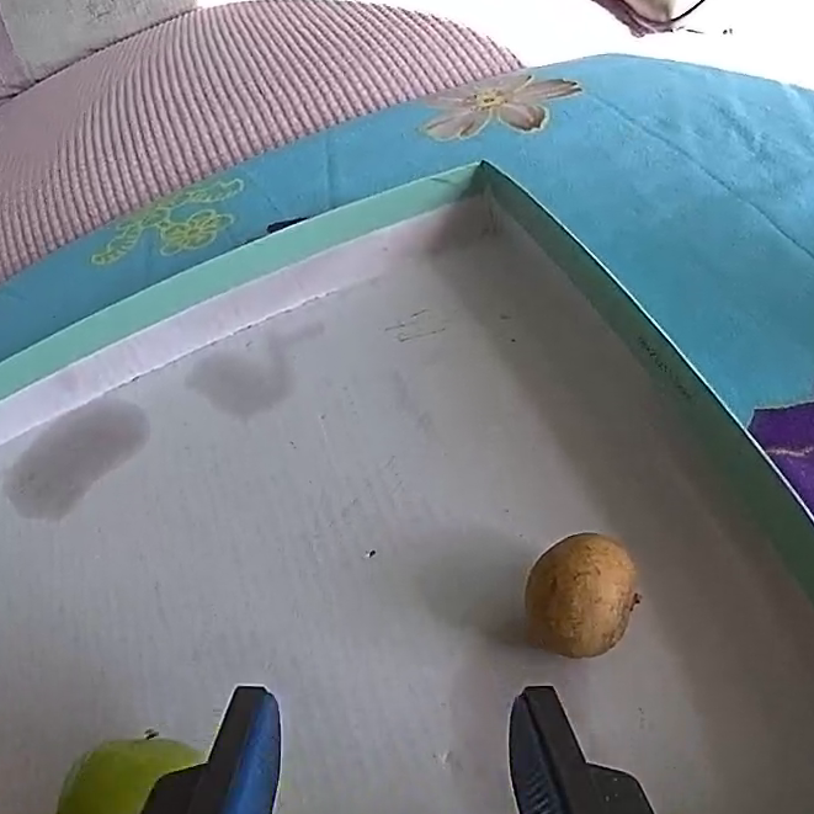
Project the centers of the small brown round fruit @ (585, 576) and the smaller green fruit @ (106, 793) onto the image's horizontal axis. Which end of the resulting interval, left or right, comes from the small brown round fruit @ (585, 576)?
right
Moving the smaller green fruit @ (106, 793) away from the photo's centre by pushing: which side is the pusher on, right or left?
right
